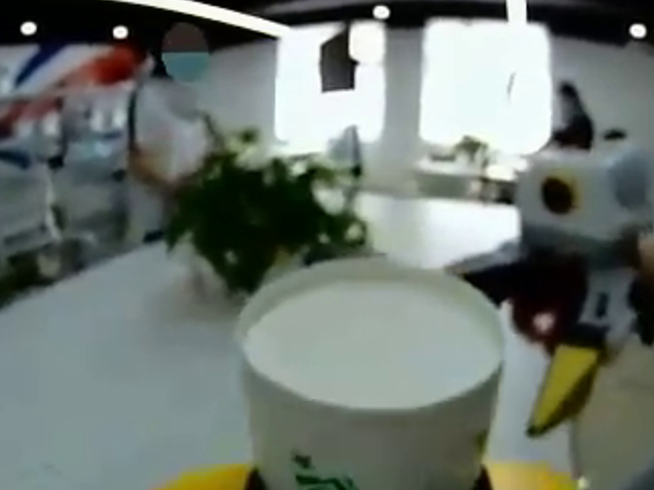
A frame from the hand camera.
Of the point at <470, 59> and the point at <181, 414>, the camera is farther from the point at <470, 59>.
The distance between the lens and the point at <493, 241> is 1.3 metres.
In this image, the depth of the point at <136, 215> is roughly 1.5 metres.
The distance from the camera to the point at <640, 100> is 4.0 metres.
Measured from the camera, the point at <646, 86> is 3.9 metres away.
Measured from the camera, the point at <23, 140> is 4.0 metres away.
Going straight from the point at <23, 140> to the point at <181, 414> covers 5.0 metres.
